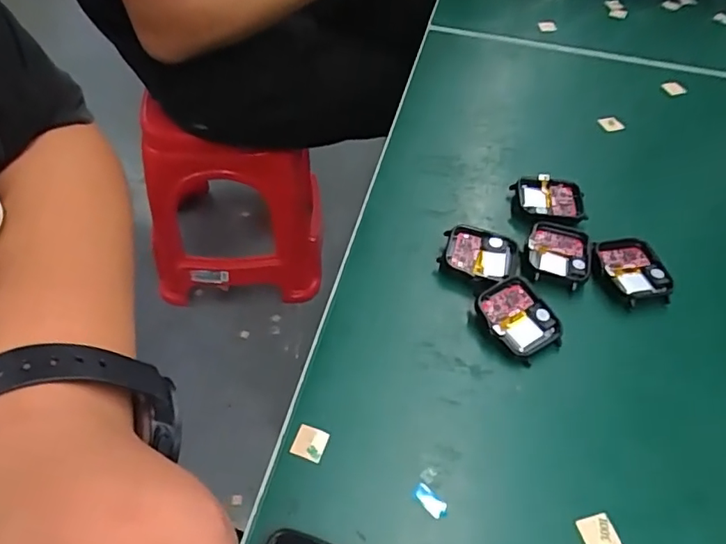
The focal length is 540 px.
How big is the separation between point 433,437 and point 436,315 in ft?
0.240

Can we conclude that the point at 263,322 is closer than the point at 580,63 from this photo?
No

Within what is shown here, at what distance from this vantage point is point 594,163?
0.449 m

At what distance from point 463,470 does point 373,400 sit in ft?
0.182

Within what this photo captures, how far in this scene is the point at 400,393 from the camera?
288 millimetres

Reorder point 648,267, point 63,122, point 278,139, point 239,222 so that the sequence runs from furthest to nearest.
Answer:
point 239,222
point 278,139
point 648,267
point 63,122

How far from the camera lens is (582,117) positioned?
0.451 meters

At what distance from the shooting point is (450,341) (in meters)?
0.307

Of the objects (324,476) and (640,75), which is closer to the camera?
(324,476)

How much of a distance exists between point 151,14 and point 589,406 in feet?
1.998

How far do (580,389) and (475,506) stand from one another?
3.47 inches

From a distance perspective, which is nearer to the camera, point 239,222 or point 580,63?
point 580,63

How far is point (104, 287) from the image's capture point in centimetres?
24.7

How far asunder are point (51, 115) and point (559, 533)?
329 millimetres

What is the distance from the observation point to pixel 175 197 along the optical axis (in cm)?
93.5

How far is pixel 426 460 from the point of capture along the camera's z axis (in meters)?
0.266

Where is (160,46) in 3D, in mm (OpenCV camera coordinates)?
(-246, -274, 635)

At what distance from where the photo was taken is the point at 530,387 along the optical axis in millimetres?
293

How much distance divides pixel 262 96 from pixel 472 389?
1.687 feet

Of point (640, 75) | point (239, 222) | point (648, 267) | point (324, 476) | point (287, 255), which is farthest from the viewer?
point (239, 222)

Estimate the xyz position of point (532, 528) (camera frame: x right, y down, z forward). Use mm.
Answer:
(76, 115, 248)

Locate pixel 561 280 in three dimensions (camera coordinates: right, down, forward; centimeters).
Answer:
(11.8, 0.5, 32.8)

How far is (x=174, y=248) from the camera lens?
3.339 feet
